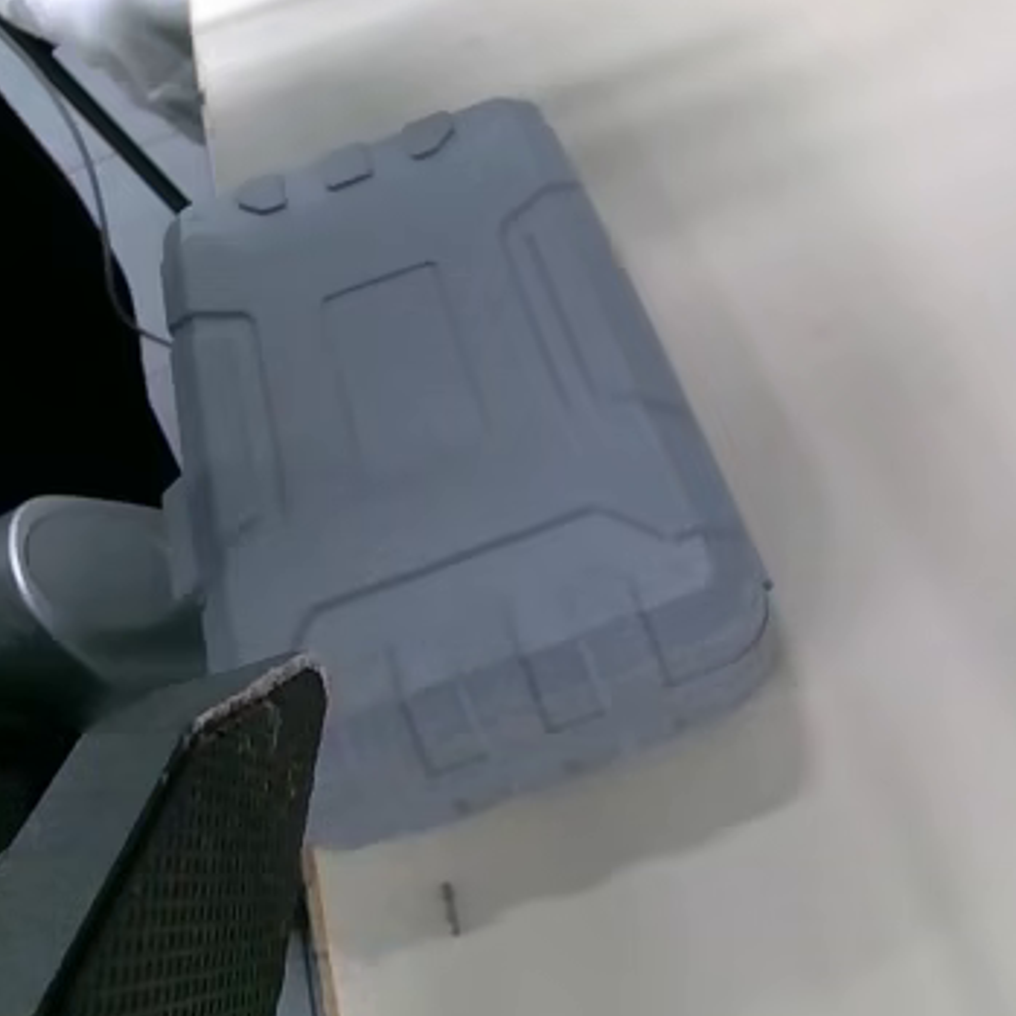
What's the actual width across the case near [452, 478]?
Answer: 112 millimeters
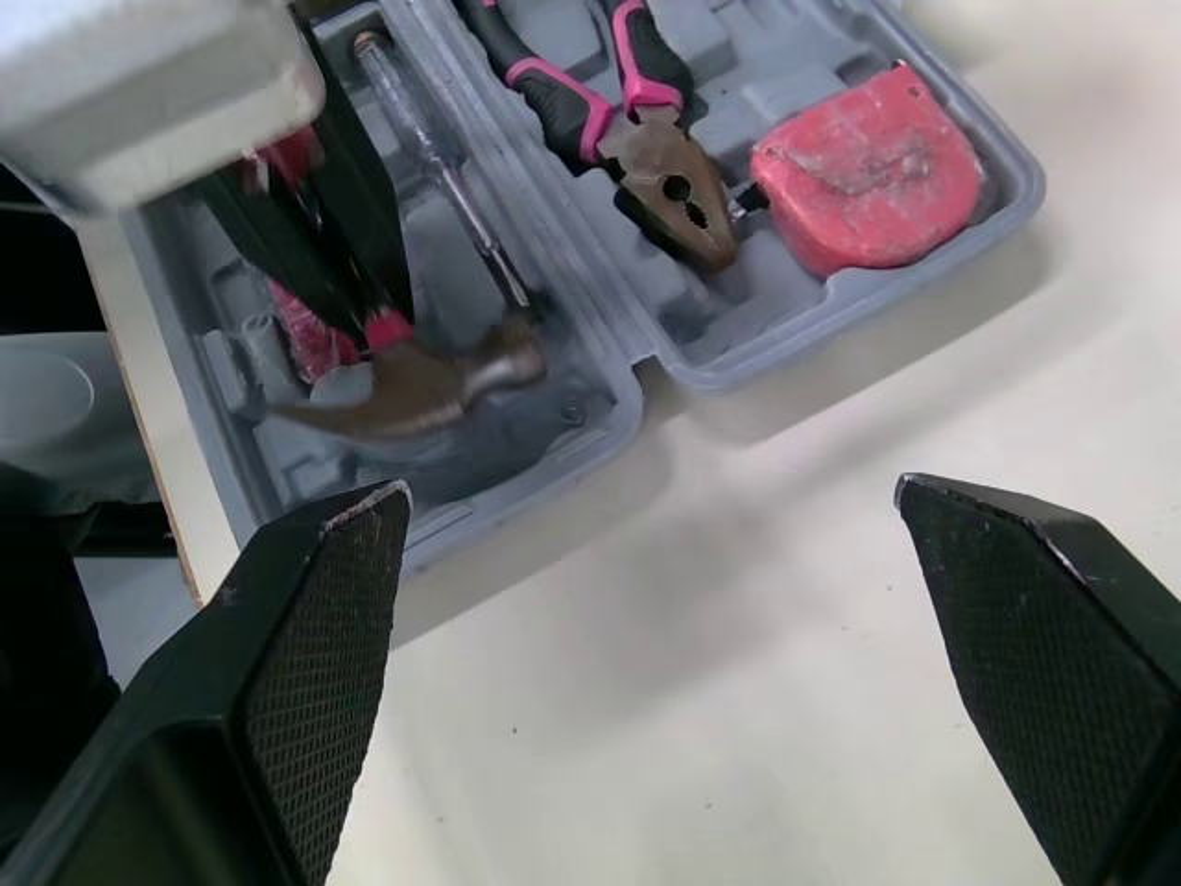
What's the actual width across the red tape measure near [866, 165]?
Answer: 58 millimeters
